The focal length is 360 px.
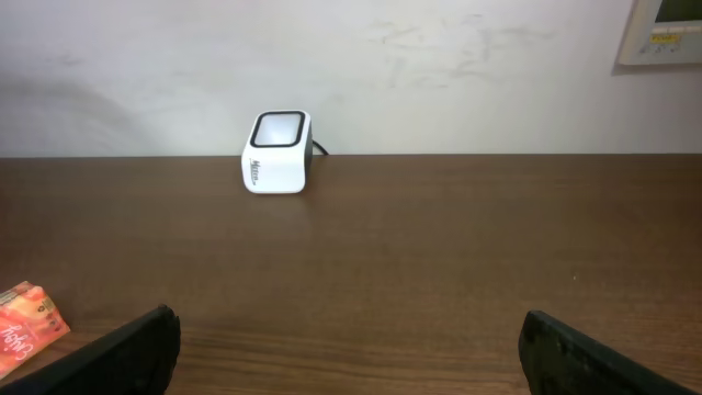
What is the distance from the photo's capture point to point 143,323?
0.08 meters

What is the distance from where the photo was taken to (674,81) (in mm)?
529

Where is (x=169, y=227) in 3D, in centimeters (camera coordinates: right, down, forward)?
(-22.9, 4.0, 45.5)

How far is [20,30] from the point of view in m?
0.58

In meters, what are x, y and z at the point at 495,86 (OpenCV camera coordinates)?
(0.232, -0.173, 0.557)

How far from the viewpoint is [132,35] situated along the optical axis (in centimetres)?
57.2

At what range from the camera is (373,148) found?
0.63 meters

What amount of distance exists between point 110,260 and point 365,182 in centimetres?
33.8

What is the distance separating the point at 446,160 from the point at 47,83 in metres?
0.71

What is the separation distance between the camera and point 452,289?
1.092 ft

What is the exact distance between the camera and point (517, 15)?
507 mm

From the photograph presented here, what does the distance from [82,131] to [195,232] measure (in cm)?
42.0

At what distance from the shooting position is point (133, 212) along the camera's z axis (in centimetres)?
49.4

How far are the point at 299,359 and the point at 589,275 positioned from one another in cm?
28.0

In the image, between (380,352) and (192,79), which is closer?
(380,352)

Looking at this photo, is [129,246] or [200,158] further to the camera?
[200,158]

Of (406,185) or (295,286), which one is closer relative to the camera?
(295,286)

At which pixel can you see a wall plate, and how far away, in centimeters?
(664, 27), 49.1 centimeters
